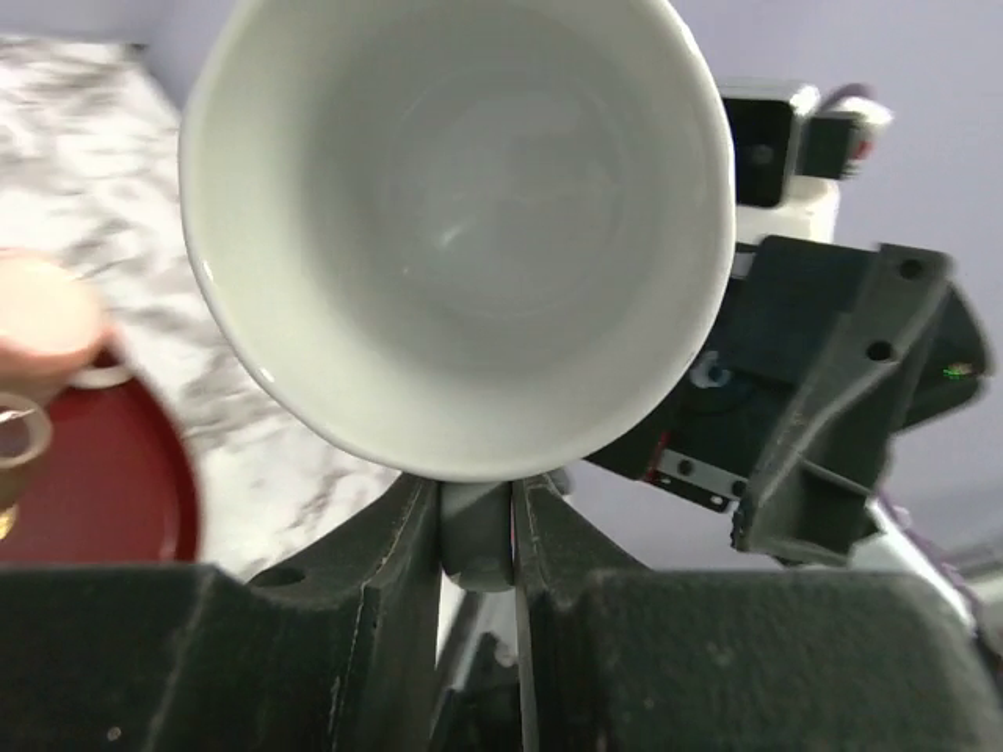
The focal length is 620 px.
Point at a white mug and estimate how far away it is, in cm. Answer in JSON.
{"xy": [458, 207], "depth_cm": 15.1}
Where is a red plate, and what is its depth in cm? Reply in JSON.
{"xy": [113, 497], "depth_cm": 42.8}
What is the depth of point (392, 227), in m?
0.150
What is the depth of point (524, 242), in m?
0.152
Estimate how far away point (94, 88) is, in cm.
58.3
